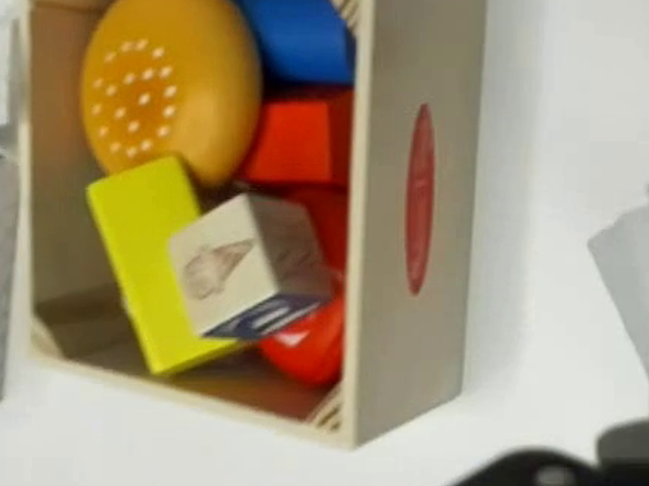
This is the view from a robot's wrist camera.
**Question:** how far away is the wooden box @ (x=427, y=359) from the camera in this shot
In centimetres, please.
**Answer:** In camera coordinates, the wooden box @ (x=427, y=359) has a depth of 33.9 cm.

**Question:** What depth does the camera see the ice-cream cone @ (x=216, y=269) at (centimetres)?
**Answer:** Relative to the camera, the ice-cream cone @ (x=216, y=269) sits at a depth of 30.7 cm.

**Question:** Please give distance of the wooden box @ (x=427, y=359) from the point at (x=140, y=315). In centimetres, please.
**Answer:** In the real scene, the wooden box @ (x=427, y=359) and the point at (x=140, y=315) are separated by 8.5 cm, point to point.

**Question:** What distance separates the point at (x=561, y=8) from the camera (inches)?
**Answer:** From the lens, the point at (x=561, y=8) is about 12.8 in away.

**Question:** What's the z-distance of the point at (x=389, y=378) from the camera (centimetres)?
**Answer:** Measured from the camera, the point at (x=389, y=378) is 32.0 cm away.

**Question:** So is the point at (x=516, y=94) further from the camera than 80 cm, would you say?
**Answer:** Nope.

